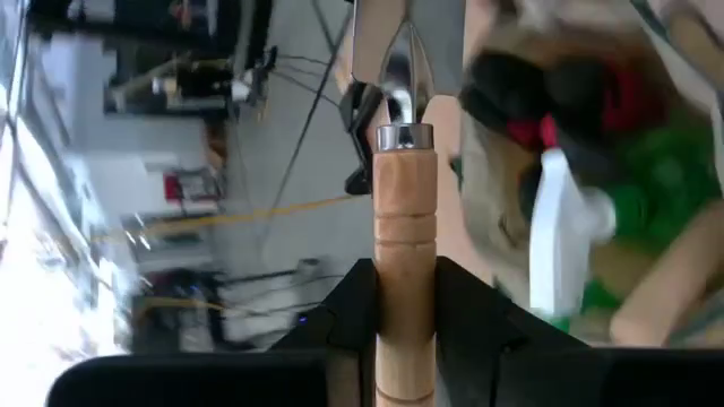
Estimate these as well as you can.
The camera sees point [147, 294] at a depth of 8.6 feet.
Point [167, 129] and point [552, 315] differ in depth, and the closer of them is point [552, 315].
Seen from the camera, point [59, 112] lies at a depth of 12.5 feet.
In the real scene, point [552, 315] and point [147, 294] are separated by 9.8 feet, point to point.
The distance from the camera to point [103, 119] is 13.3 feet.
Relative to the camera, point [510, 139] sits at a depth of 0.8 feet.
